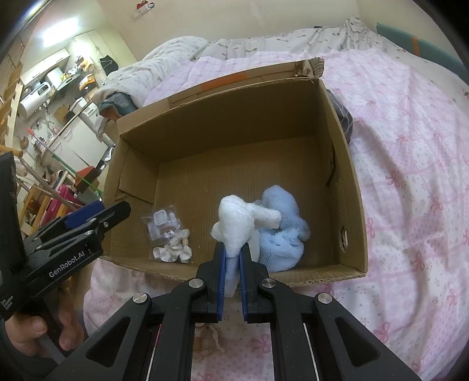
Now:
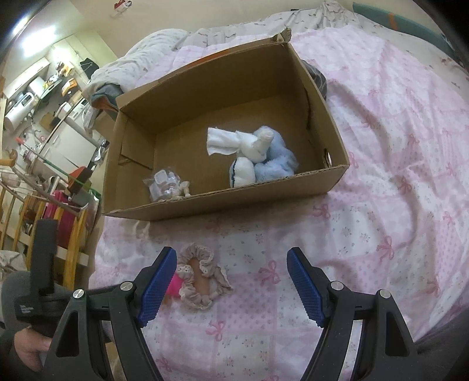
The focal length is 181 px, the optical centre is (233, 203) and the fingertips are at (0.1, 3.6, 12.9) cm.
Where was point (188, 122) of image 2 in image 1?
[196, 156]
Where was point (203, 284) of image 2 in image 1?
[196, 341]
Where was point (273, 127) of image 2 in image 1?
[286, 187]
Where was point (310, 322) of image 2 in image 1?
out of view
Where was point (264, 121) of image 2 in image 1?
[279, 171]
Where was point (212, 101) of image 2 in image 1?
[224, 138]
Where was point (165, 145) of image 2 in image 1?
[168, 179]
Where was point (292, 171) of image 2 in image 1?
[302, 245]
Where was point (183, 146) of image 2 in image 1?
[187, 184]
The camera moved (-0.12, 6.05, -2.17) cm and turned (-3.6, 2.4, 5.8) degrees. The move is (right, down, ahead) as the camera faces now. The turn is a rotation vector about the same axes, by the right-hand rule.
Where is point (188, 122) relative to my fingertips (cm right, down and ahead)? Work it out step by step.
Same point in image 1: (196, 156)
Lens distortion: too large to triangulate
Depth ≈ 30.5 cm
Right of the camera ≈ -8.3 cm
Down from the camera ≈ -14.9 cm
Offset = (right, down, depth) - fingertips = (-8.3, -14.9, 30.5) - (0.1, 3.6, 12.9) = (-8.4, -18.5, 17.6) cm
Between the fingers? no
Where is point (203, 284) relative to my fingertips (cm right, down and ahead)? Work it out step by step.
Same point in image 1: (196, 341)
Lens distortion: too large to triangulate
Depth ≈ 18.8 cm
Right of the camera ≈ -3.3 cm
Down from the camera ≈ 9.2 cm
Offset = (right, down, depth) - fingertips = (-3.3, 9.2, 18.8) - (0.1, 3.6, 12.9) = (-3.4, 5.6, 5.9) cm
Between the fingers? no
